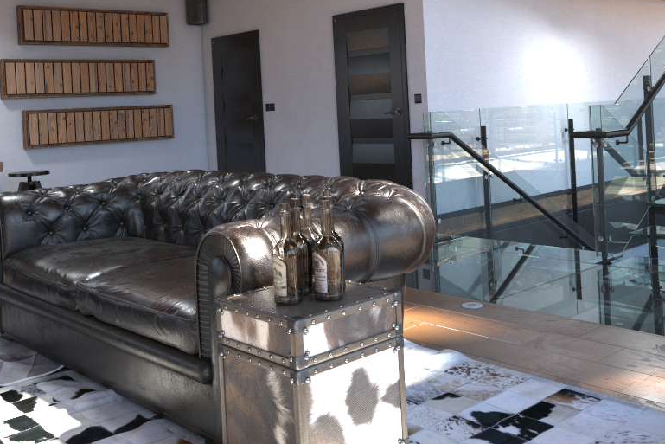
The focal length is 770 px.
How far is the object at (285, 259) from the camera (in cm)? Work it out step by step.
Edge pixels: (284, 202), (289, 304)
Physical size ≈ 29.4 cm
Size in pixels = sqrt((289 - 284)^2 + (304 - 202)^2) = 102 px
Depth = focal length * physical size / size in pixels = 770 * 29.4 / 102 = 221.9 cm
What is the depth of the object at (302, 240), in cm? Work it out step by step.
Edge pixels: (290, 198), (309, 293)
Physical size ≈ 29.0 cm
Size in pixels = sqrt((309 - 290)^2 + (293 - 198)^2) = 97 px
Depth = focal length * physical size / size in pixels = 770 * 29.0 / 97 = 230.2 cm
